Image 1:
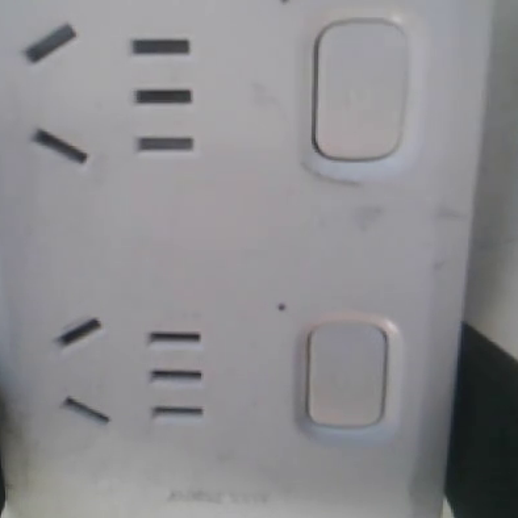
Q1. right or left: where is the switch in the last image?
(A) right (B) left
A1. (A) right

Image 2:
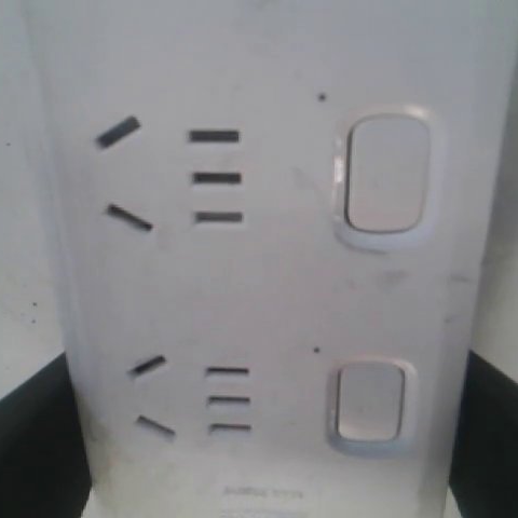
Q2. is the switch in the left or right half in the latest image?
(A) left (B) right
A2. (B) right

